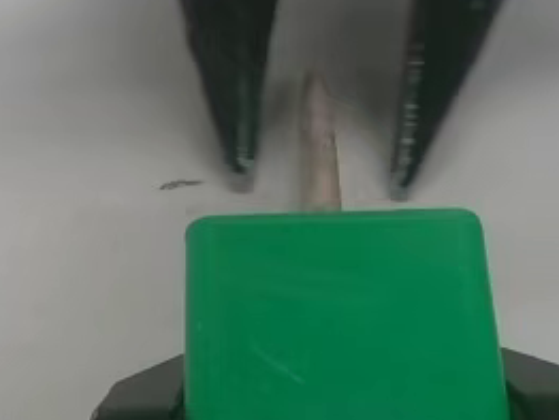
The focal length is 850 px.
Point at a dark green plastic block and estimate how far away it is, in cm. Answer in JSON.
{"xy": [346, 380], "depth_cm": 7.4}
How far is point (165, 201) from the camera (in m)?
0.117
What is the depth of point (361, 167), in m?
0.117
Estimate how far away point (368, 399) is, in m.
0.073
